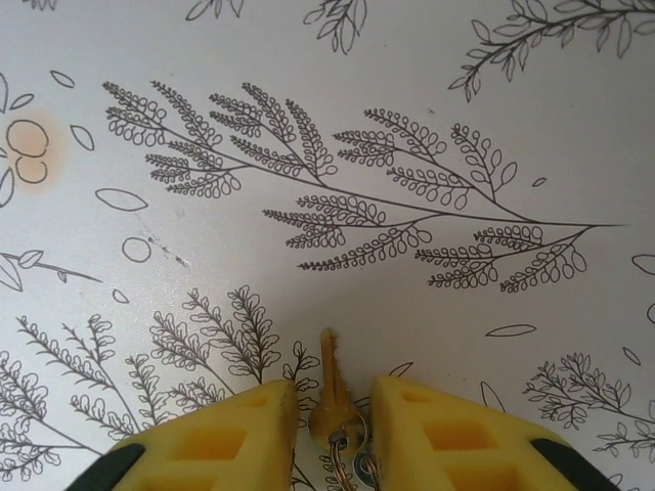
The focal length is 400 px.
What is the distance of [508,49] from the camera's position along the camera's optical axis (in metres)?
0.079

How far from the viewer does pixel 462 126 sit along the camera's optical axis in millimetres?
82

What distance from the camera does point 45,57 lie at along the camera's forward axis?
81 mm

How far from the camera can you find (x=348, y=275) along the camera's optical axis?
8.8cm

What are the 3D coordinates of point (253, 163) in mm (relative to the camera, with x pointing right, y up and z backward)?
(-16, 17, -84)

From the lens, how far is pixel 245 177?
0.084 m

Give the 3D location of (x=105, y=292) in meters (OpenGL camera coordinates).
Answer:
(-0.050, -0.011, -0.089)

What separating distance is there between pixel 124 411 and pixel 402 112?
0.093m

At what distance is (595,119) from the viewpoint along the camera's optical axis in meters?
0.081

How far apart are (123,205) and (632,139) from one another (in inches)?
4.26

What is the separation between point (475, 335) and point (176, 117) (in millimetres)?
80

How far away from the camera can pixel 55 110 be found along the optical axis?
0.083 meters

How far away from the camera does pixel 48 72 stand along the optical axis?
3.21 inches

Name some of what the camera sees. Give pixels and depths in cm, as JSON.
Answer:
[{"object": "small brass key", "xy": [331, 395], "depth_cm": 9.1}]
